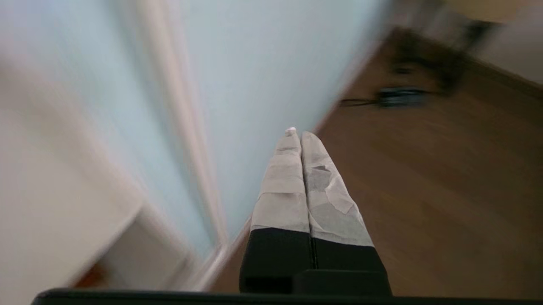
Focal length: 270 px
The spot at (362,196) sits 119.4 centimeters from the camera.
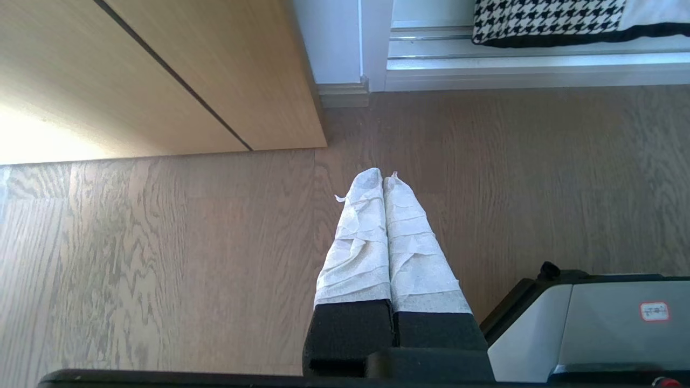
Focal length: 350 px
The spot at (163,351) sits 69.2 centimeters from the camera.
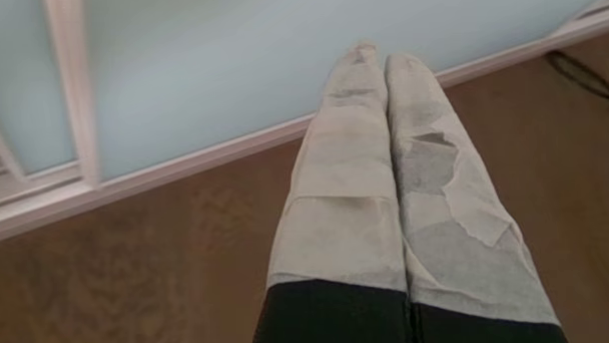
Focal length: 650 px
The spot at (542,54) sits 125.6 centimeters from the camera.
